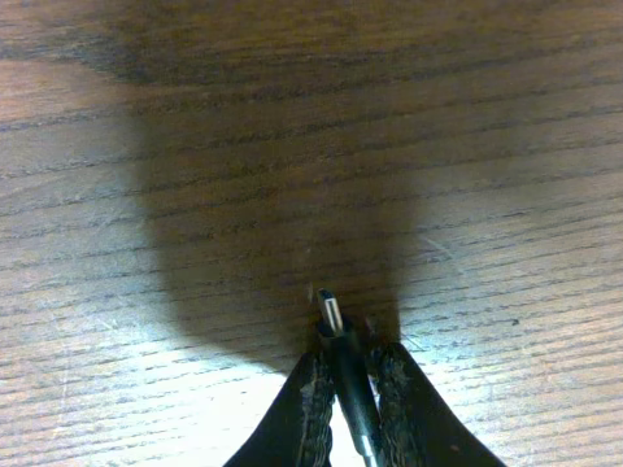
(1) In this picture, how far from the camera is pixel (509,257)? A rough figure will do.
Solution: 0.09 metres
(2) I'd like the distance from the camera to pixel (123,81). A rough figure will do.
Solution: 0.07 metres
(3) Checking: how far is pixel (531,56) from my camera right now? A rough figure will do.
Solution: 0.07 metres
(4) How far away from the viewer does pixel (554,62) sit? A rough figure will do.
Solution: 0.07 metres
(5) Distance of pixel (36,170) from the lens? A rough figure will do.
Solution: 0.08 metres
